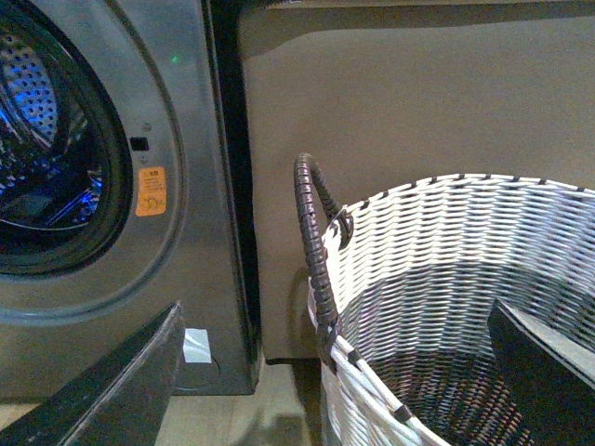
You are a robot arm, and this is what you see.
Question: Point to a white woven basket, then give the depth in centimetres. It may not be in the frame, in which case answer "none".
Answer: <445, 241>, 45.5 cm

Question: Estimate depth: the dark handle seen at <310, 214>. Reply in plain English. It may not be in the frame, in which case answer "none".
Answer: 21.4 cm, roughly.

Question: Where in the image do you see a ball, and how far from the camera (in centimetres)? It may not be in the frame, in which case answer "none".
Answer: none

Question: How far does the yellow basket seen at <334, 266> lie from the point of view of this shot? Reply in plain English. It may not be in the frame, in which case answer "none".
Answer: none

